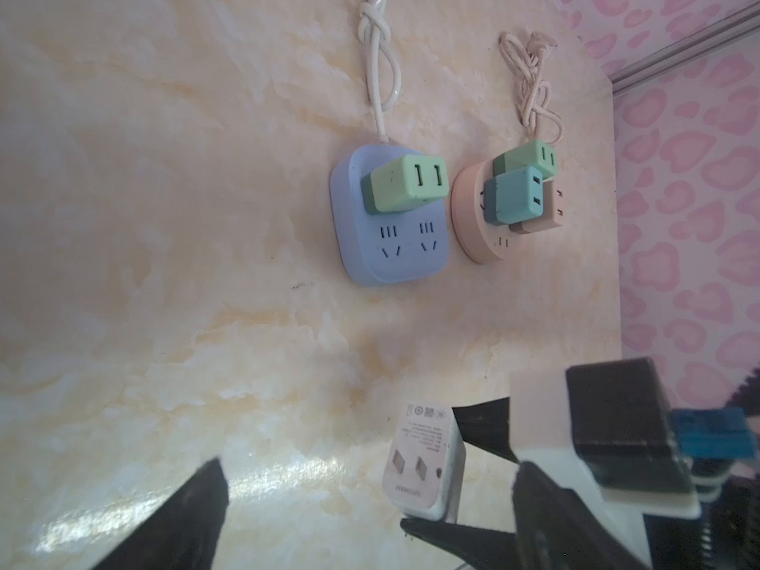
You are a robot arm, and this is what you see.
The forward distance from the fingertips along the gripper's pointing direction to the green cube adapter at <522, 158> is 11 inches.
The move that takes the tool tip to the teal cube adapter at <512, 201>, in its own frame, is 5 inches to the right, 1 inch up and 9 inches forward.
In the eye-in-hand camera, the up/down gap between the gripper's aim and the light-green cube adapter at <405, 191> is 2 inches up.
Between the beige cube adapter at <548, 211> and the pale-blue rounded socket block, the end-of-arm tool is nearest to the pale-blue rounded socket block.
